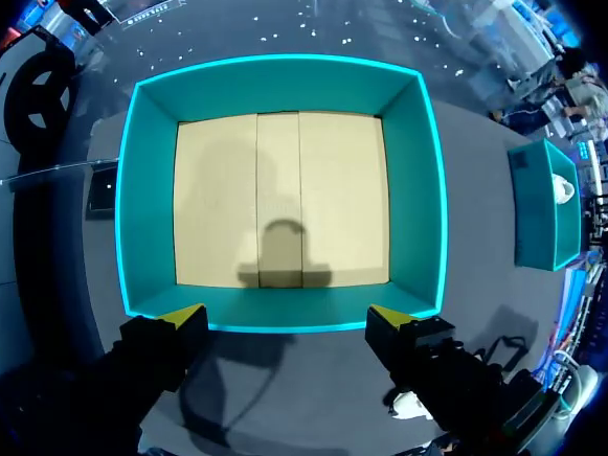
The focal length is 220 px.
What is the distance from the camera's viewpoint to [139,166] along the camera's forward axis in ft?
0.728

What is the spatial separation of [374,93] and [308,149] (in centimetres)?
13.5

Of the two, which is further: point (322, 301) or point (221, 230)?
point (221, 230)

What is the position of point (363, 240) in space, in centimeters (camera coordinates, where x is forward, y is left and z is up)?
(33.9, -9.3, -1.9)

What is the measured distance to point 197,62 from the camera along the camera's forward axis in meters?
0.317

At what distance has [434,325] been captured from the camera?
0.069 metres

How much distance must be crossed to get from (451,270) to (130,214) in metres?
0.528

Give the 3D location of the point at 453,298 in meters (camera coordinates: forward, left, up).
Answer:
(0.358, -0.305, -0.142)

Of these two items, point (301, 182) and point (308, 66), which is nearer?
point (308, 66)

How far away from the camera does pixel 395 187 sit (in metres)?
0.319

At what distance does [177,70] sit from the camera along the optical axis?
0.186 m

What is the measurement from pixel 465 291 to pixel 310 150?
16.35 inches

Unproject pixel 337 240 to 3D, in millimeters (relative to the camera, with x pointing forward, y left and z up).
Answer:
(336, -51, -18)

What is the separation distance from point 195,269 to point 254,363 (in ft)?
0.641

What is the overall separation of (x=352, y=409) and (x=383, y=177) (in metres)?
0.469

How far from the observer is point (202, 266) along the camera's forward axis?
323 millimetres

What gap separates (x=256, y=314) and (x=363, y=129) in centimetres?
32.0

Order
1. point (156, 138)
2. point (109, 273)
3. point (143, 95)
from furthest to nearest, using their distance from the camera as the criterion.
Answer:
1. point (109, 273)
2. point (156, 138)
3. point (143, 95)

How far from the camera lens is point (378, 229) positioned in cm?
34.1

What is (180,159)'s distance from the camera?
1.041 ft

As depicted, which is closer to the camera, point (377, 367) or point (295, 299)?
point (295, 299)

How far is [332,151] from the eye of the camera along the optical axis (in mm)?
333

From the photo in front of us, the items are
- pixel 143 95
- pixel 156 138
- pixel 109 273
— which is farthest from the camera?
pixel 109 273
